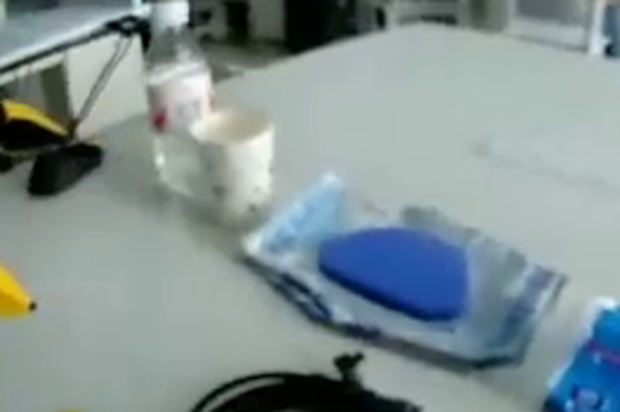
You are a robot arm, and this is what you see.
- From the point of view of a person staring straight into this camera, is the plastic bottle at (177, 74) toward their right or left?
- Right
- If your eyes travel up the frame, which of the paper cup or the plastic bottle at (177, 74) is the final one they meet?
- The plastic bottle
